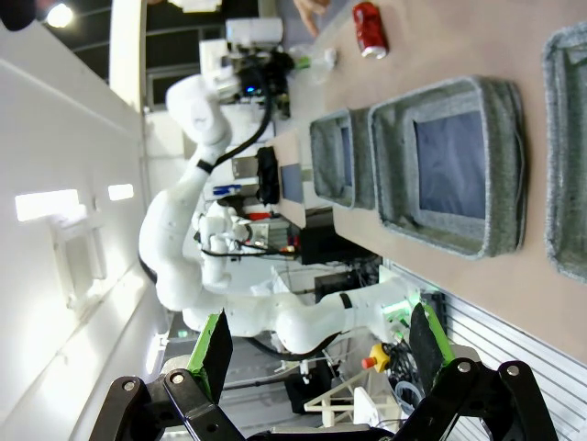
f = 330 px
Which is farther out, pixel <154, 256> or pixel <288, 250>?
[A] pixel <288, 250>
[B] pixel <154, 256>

A

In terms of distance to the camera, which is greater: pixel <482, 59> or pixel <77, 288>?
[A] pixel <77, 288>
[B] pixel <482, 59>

A

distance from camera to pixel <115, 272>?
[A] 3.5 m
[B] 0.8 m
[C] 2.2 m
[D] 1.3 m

A

